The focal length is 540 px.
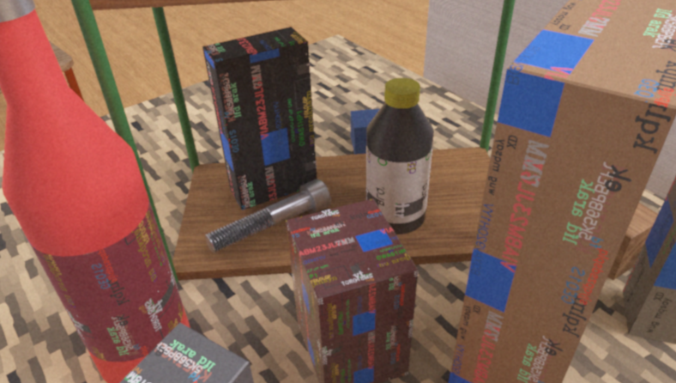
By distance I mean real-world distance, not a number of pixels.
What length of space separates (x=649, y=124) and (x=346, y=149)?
0.486 metres

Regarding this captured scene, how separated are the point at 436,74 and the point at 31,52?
3.035 feet

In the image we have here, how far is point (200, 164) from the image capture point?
2.049 feet

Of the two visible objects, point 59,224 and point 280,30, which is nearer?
point 59,224

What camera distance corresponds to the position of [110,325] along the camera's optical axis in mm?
365

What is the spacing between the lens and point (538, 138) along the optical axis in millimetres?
210

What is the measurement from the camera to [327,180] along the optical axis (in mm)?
595

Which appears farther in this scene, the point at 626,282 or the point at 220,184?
the point at 220,184

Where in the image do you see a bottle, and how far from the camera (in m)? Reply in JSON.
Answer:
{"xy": [75, 191], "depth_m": 0.299}

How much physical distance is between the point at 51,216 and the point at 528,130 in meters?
0.254

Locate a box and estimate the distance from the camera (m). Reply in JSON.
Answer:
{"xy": [263, 113], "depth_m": 0.505}

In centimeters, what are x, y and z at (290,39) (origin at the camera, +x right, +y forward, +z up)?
(-4.3, 48.5, 13.6)

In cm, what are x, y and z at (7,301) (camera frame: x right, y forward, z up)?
(-30.1, 48.8, -10.0)

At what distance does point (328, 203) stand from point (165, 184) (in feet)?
0.663

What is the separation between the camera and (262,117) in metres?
0.506

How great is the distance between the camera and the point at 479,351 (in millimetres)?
301

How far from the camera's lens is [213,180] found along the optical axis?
60.0cm

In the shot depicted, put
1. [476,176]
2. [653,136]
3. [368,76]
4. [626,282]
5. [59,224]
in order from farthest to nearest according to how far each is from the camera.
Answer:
[368,76] > [476,176] > [626,282] > [59,224] > [653,136]

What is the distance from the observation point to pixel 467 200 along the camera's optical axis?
1.846 feet
